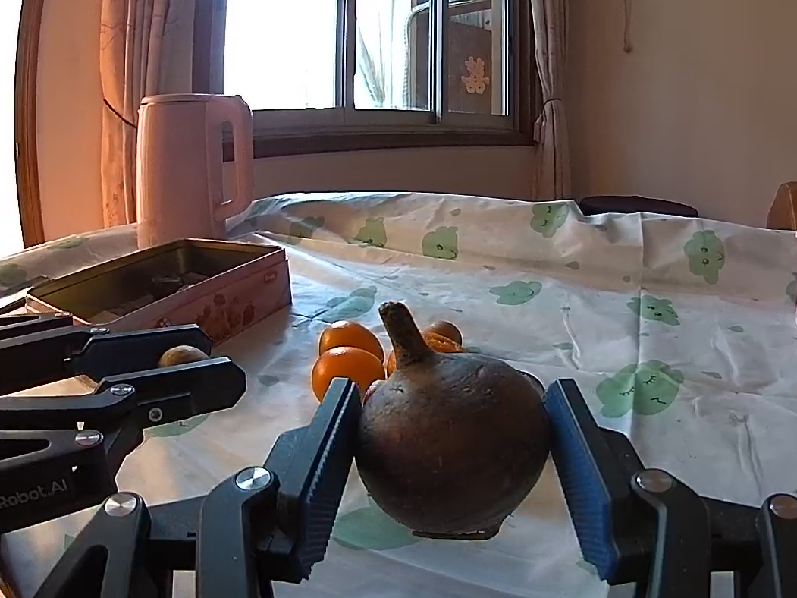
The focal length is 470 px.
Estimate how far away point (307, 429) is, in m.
0.094
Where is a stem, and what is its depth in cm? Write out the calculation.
Location: (408, 342)
Endpoints: (395, 301), (417, 362)
Span in pixels = √((417 − 395)² + (362 − 301)²) = 65 px
True span ≈ 1.5 cm
Depth = focal length × true span / span in pixels = 470 × 1.5 / 65 = 10.8 cm
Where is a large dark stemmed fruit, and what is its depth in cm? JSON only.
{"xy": [454, 435], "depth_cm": 9.2}
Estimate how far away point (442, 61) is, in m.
1.939
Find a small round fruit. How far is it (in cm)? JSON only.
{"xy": [362, 366], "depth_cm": 22.7}
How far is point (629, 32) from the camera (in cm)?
225.4
